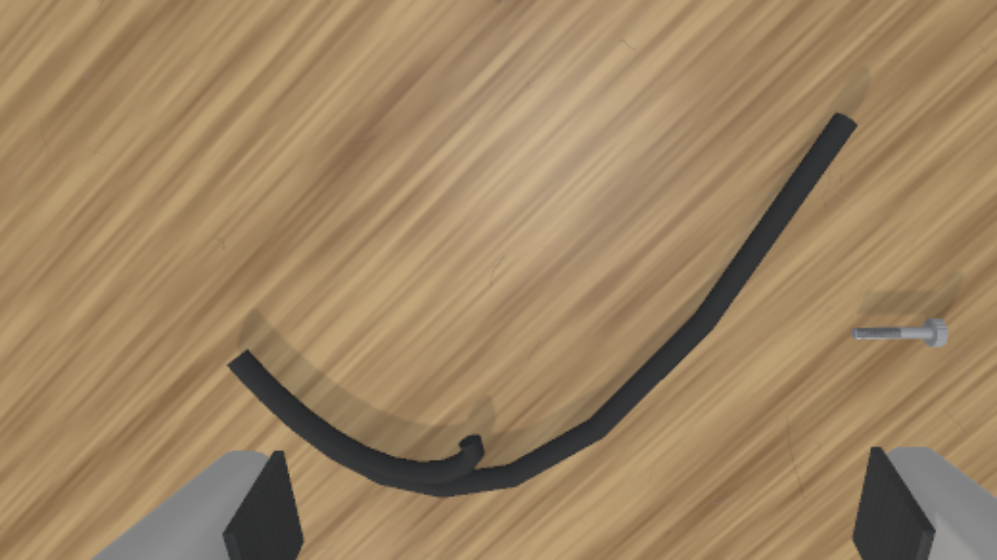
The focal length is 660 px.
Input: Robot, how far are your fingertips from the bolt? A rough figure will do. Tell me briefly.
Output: 0.12 m, roughly.
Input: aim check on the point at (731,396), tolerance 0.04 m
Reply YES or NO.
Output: NO
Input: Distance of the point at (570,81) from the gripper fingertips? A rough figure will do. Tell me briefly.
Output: I estimate 0.10 m.
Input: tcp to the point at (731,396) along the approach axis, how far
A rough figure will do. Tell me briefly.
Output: The point at (731,396): 0.08 m.
